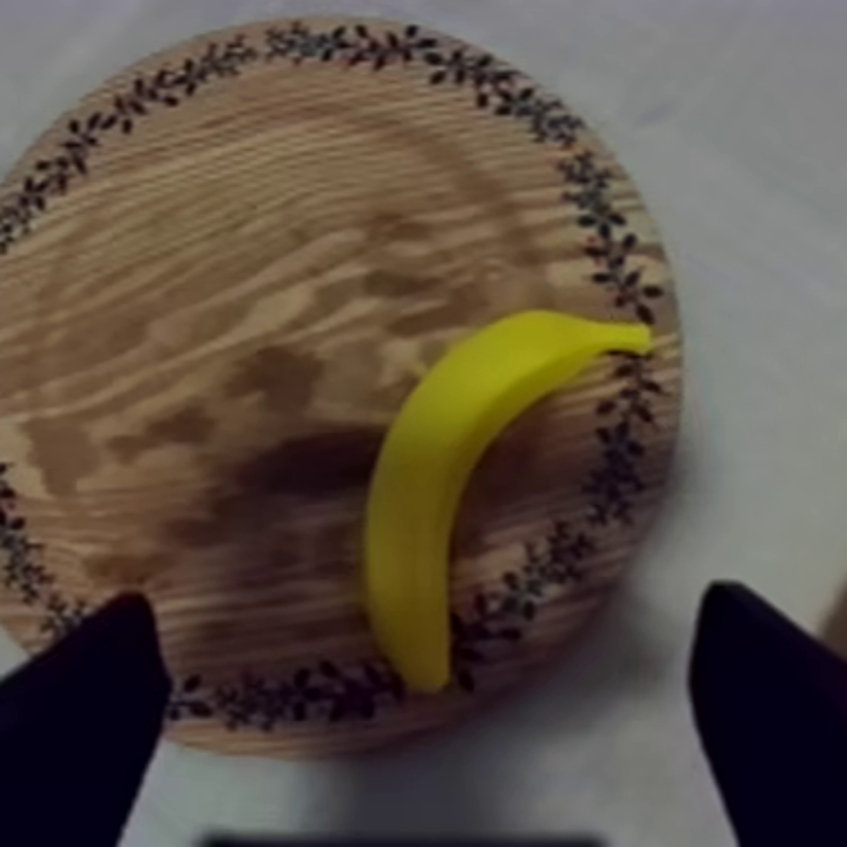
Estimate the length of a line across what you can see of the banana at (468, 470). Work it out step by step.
Real span ~ 12.5 cm
Edge pixels: (372, 629), (563, 313)
Apparent span = sqrt((563 - 372)**2 + (629 - 313)**2) = 369 px
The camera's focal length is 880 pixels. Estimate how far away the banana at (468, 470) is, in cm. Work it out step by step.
Depth = focal length * real span / apparent span = 880 * 12.5 / 369 = 29.8 cm
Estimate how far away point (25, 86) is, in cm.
35.6
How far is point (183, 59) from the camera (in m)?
0.350
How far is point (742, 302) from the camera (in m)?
0.336
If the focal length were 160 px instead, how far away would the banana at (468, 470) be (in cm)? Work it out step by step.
Depth = focal length * real span / apparent span = 160 * 12.5 / 369 = 5.4 cm
